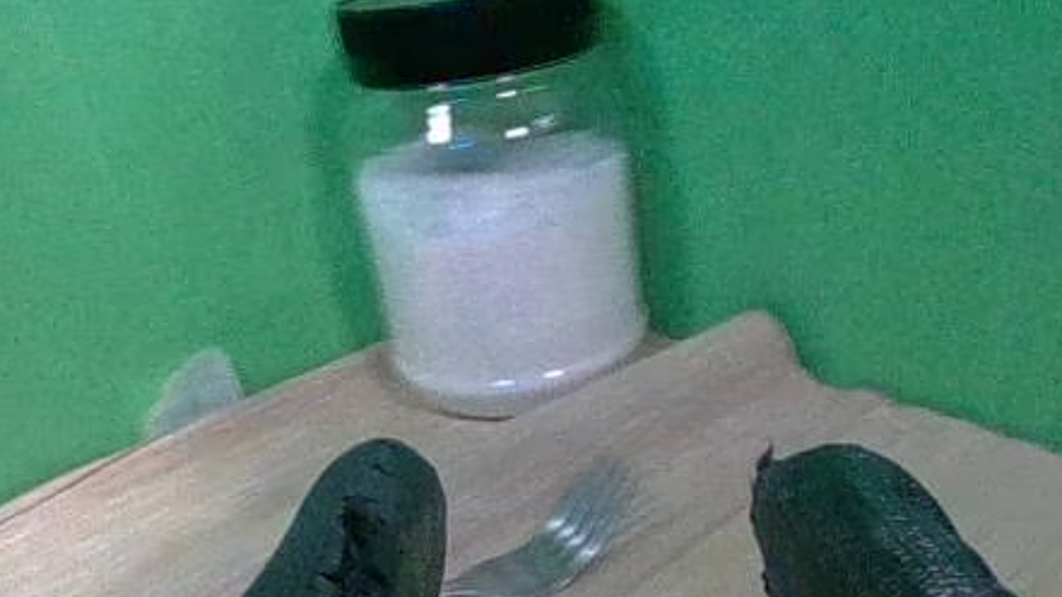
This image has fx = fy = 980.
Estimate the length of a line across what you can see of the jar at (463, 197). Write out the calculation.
Actual span ≈ 10.6 cm
Edges: (362, 216), (629, 167)
Apparent span = √((629 − 362)² + (216 − 167)²) = 271 px
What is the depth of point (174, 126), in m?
0.381
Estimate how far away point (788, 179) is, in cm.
35.8
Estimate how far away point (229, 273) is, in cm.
40.8
